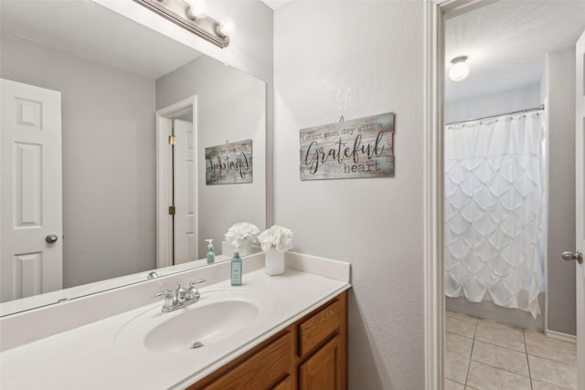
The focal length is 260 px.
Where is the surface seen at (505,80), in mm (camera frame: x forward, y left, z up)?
(2645, -2138, 1150)

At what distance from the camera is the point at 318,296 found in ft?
3.74

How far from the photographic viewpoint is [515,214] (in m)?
2.36

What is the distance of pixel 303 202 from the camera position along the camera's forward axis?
4.97 ft

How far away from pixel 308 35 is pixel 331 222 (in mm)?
1066

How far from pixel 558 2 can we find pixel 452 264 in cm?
215

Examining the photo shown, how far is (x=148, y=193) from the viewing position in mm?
1128

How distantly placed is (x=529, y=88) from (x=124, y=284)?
385cm

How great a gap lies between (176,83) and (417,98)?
1.08 metres

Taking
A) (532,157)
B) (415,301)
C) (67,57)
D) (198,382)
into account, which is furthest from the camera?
(532,157)

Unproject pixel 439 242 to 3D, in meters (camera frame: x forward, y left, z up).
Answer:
(1.10, -0.61, -0.20)

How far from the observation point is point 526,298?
233cm

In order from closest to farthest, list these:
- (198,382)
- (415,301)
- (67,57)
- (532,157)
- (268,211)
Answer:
(198,382), (67,57), (415,301), (268,211), (532,157)

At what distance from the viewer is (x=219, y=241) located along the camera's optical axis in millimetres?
1416

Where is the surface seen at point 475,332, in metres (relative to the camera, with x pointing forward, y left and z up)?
(2.33, -1.62, -1.22)

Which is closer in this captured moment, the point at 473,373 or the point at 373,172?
the point at 373,172

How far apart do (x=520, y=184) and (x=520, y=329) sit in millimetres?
1318

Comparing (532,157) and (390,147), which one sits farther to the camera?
(532,157)

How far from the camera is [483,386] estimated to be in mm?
1704

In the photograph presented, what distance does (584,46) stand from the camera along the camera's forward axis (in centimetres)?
120

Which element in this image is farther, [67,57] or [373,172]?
[373,172]

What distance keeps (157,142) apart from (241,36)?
2.63ft

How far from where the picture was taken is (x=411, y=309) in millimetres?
1163
